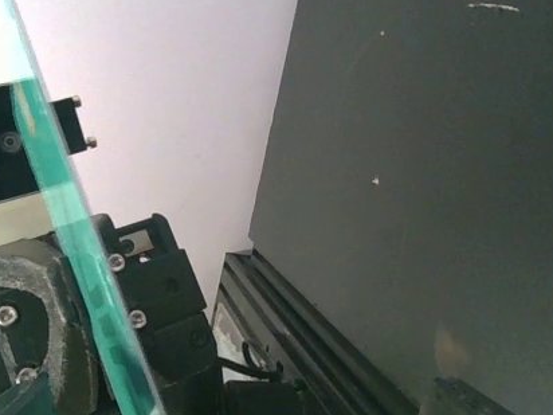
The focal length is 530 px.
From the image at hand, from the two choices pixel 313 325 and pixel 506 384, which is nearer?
pixel 506 384

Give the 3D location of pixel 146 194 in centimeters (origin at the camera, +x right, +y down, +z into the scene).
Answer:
(-16.2, -1.7, 64.5)

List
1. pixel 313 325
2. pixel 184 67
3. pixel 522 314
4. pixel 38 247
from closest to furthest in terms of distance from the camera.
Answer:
pixel 38 247 → pixel 522 314 → pixel 313 325 → pixel 184 67

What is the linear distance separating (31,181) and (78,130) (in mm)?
31

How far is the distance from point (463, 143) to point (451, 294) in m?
0.084

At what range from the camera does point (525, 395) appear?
9.36 inches

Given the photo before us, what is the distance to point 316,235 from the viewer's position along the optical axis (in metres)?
0.459

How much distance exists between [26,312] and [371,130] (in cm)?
29.4

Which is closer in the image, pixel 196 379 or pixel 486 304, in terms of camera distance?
pixel 486 304

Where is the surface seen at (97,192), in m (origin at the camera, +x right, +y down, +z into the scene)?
(-0.219, -0.018, 0.626)

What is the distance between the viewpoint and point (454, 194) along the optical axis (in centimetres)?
30.2

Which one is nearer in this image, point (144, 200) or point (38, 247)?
point (38, 247)

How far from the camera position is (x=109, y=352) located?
0.109 meters

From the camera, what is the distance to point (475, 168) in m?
0.289

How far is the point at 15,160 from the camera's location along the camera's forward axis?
0.190 metres

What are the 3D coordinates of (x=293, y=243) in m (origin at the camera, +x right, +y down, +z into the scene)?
(0.015, 0.035, 0.504)

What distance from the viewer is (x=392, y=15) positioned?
0.396 meters

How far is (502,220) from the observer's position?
0.874 ft

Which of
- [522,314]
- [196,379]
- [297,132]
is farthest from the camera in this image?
[297,132]

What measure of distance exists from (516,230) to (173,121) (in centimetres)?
46.2

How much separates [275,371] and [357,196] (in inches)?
6.91

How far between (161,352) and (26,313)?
0.054 m

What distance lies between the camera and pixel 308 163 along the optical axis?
49.7 centimetres
